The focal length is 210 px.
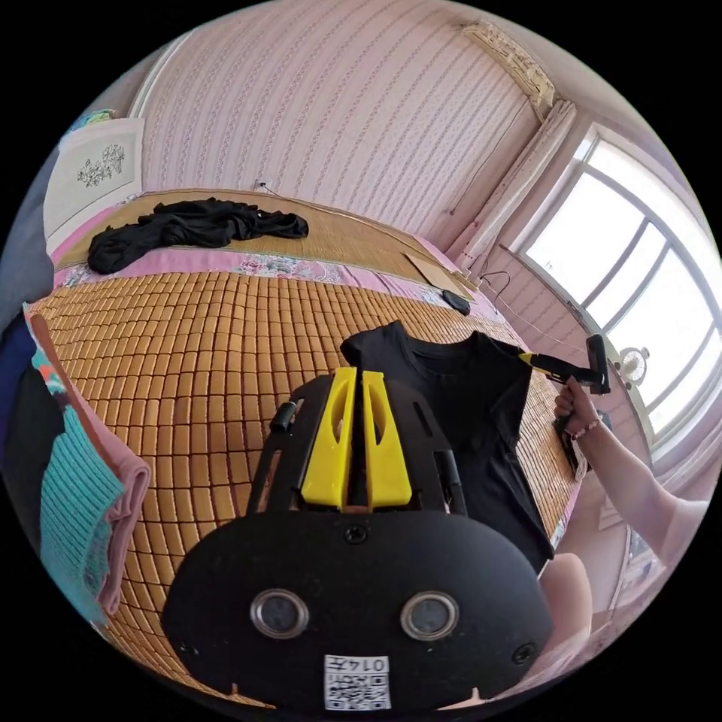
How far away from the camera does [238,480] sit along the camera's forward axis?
21.1cm

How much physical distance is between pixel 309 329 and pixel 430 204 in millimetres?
1777

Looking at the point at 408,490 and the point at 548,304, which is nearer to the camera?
the point at 408,490

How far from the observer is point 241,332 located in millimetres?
346

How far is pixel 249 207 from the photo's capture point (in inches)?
23.89

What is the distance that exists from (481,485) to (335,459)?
41.8 cm

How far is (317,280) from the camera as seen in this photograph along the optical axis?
55.2cm

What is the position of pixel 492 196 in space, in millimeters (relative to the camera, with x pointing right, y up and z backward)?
(1180, 1560, -1323)

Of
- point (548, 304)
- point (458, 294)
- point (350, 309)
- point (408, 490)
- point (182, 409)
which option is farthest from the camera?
point (548, 304)

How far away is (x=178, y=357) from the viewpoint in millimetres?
262

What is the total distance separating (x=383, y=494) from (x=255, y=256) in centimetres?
67.0

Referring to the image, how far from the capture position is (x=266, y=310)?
1.336ft

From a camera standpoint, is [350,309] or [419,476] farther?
[350,309]

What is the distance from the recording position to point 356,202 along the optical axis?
1.286 m

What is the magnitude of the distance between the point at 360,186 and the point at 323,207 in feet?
1.186

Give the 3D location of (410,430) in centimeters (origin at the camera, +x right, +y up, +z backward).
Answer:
(1.9, -2.5, -8.3)

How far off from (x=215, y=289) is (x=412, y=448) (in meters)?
0.495

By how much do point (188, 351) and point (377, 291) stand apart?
1.759 ft

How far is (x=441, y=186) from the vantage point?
1289 mm

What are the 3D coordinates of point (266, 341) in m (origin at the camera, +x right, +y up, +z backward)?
(-0.177, 0.049, -0.362)

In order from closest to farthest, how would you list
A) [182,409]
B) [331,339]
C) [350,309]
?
[182,409]
[331,339]
[350,309]

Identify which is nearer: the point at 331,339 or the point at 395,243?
the point at 331,339

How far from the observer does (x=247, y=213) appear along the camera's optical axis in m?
0.564
